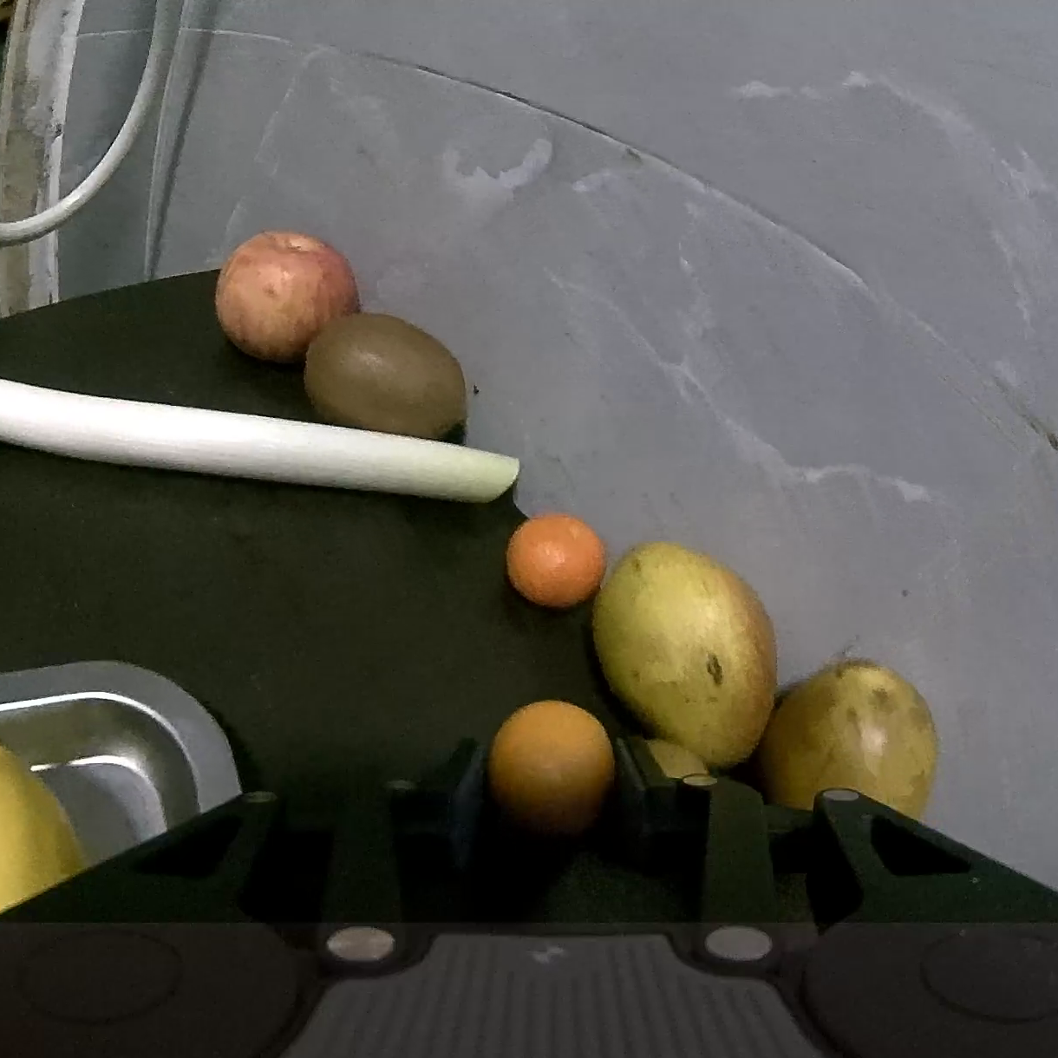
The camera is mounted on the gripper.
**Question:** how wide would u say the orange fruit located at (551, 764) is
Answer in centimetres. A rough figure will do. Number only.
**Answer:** 3

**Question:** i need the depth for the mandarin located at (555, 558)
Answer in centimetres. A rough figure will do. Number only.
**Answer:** 21

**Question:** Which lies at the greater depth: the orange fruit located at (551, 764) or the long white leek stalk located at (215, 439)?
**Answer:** long white leek stalk

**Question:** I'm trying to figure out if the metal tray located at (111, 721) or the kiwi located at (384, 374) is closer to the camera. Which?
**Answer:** metal tray

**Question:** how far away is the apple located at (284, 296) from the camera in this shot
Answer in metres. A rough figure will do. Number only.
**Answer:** 0.23

